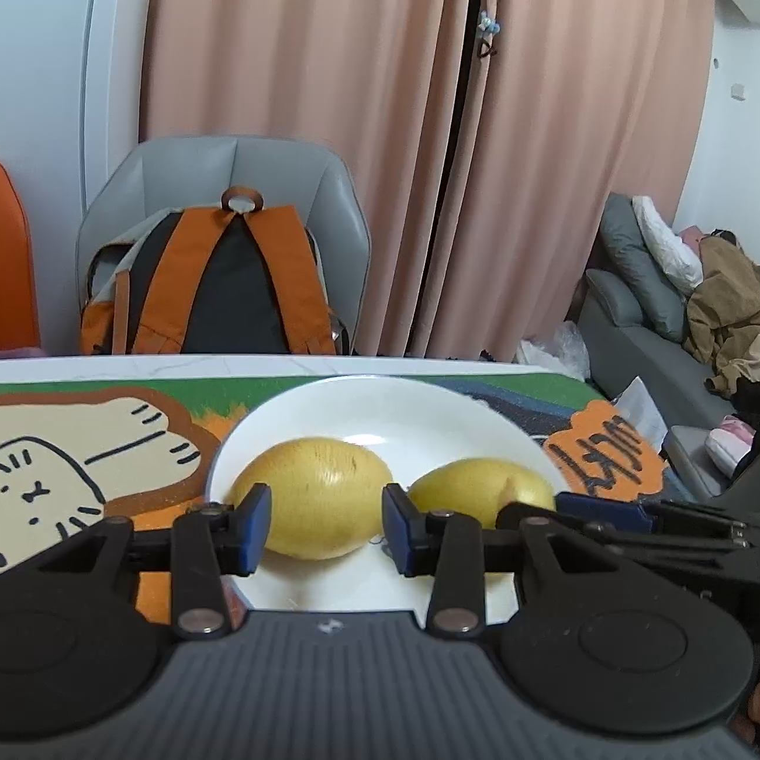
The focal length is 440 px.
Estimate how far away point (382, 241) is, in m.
1.43
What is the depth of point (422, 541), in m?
0.10
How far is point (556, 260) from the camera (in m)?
1.62
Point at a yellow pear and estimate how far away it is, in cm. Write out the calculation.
Position in the image: (325, 484)
Endpoints: (296, 558), (321, 438)
Size in the image = sqrt((321 - 296)^2 + (558 - 438)^2) = 123 px
Real size: about 5.6 cm
Distance = focal length * real size / size in the image = 440 * 5.6 / 123 = 20.0 cm
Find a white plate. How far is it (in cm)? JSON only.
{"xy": [419, 425], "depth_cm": 28.7}
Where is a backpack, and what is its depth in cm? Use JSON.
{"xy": [198, 280], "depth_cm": 54.5}
